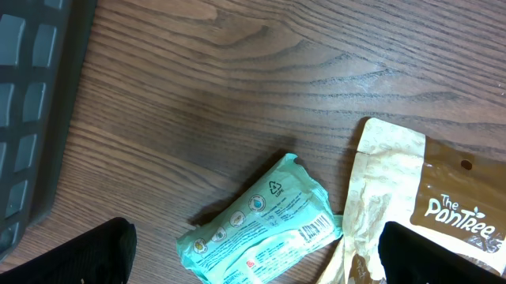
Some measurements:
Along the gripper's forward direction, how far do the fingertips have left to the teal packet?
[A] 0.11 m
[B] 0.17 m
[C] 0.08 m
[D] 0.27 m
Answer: [C]
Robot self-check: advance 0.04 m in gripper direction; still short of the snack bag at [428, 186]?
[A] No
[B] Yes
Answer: [B]
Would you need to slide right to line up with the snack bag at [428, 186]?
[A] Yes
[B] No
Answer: [A]
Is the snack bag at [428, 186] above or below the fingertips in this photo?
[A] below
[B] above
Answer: [B]
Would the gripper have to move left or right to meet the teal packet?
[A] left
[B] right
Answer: [B]
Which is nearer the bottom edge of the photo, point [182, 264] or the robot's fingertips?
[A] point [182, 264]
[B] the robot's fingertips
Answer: [A]
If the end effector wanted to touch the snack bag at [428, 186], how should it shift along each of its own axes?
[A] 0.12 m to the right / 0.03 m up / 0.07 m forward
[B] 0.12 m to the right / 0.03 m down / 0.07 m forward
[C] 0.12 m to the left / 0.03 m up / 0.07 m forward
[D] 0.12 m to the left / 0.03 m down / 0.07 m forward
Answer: [B]
